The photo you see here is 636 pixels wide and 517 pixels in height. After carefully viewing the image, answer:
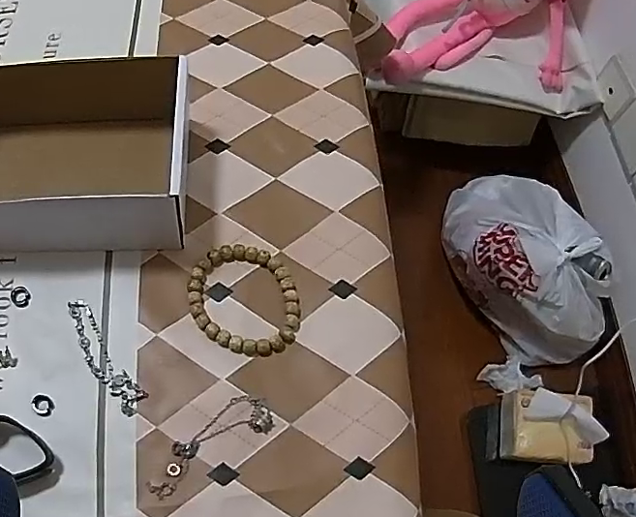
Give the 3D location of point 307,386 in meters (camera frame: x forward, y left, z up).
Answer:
(0.370, 0.006, -0.080)

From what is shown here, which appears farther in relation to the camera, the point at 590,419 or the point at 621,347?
the point at 621,347

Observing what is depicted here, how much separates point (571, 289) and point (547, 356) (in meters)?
0.128

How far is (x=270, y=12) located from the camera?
0.519 meters

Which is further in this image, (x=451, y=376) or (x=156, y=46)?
(x=451, y=376)

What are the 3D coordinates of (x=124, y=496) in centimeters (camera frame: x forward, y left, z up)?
(32.3, 11.4, -14.1)

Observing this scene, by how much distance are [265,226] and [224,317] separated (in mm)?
73

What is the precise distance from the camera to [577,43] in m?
0.846

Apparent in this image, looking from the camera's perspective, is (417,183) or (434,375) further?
(417,183)

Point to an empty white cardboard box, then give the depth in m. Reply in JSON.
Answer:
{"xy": [60, 219], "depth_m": 0.345}

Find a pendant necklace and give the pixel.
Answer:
[183,451]

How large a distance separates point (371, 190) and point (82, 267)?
0.704 feet

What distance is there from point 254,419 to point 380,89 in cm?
61.8

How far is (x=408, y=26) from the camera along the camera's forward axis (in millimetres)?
875

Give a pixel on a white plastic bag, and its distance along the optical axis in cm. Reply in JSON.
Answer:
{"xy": [530, 260], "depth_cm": 73.9}

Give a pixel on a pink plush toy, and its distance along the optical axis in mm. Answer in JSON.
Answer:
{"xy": [496, 4], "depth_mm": 873}

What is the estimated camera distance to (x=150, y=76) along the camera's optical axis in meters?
0.402

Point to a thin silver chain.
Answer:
(101, 358)

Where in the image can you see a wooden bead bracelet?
(244, 300)

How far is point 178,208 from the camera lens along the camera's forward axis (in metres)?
0.351

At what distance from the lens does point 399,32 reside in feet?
2.827

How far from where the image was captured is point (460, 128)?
36.37 inches

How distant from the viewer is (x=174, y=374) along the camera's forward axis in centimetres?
36.1
